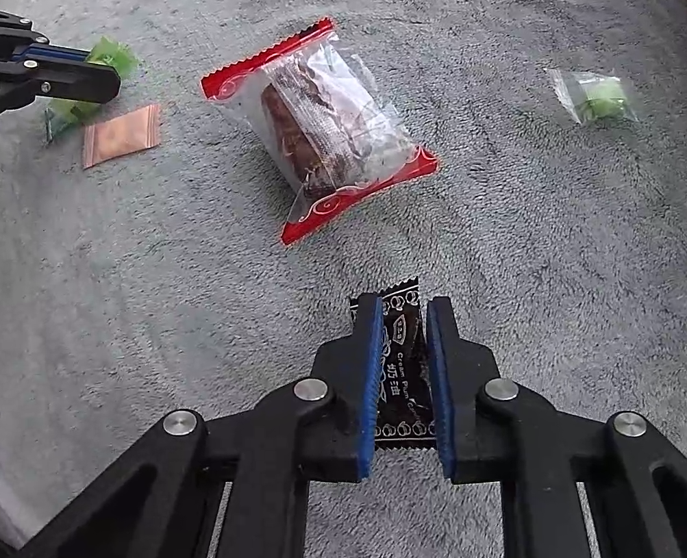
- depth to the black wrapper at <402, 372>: 11.9 cm
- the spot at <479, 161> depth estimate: 14.1 cm
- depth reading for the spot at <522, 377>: 12.5 cm
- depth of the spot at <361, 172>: 12.2 cm
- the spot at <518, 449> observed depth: 6.4 cm
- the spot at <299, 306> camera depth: 14.3 cm
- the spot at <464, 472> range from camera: 6.9 cm
